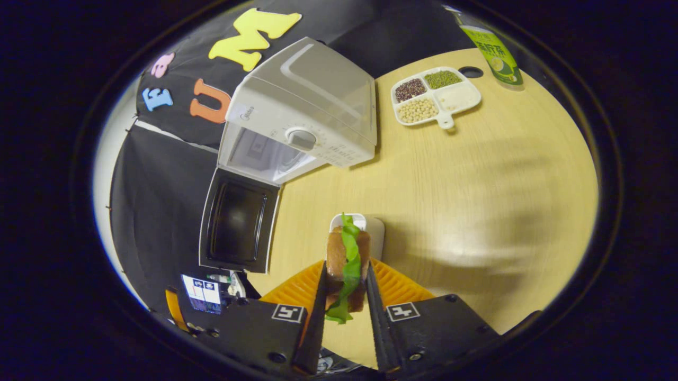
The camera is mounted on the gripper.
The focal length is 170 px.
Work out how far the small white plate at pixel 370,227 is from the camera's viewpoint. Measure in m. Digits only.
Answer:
0.206
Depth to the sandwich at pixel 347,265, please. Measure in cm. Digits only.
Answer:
11.4
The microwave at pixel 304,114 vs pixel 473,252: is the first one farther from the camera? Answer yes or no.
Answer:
yes
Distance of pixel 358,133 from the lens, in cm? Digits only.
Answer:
24.9
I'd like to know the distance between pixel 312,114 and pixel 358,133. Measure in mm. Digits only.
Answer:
87
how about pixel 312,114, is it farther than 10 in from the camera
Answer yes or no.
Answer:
no
